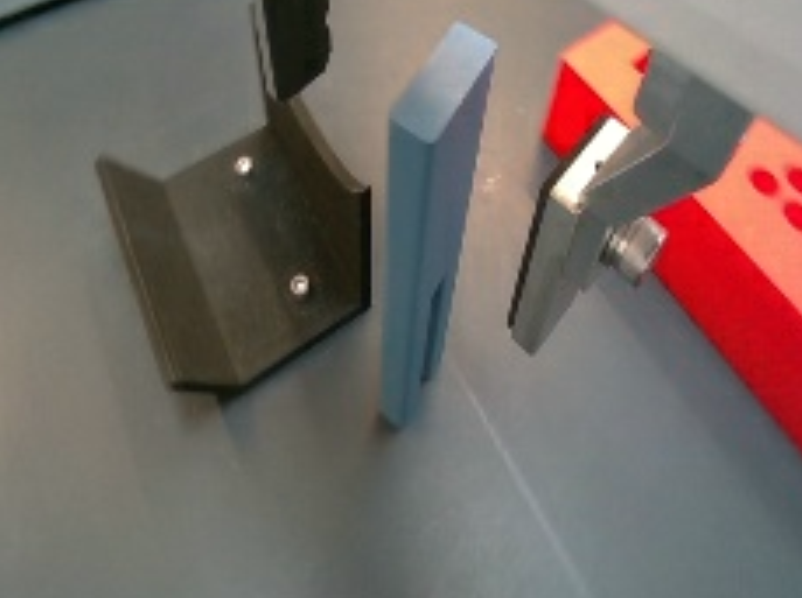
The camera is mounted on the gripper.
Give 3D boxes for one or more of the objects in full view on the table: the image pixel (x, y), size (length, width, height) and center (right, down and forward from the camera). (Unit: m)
1. blue rectangular block: [436, 127], [0.041, 0.018, 0.150], [0.010, -0.007, 0.221] m
2. black metal bracket: [253, 253], [0.118, 0.104, 0.062], [-0.091, -0.032, 0.283] m

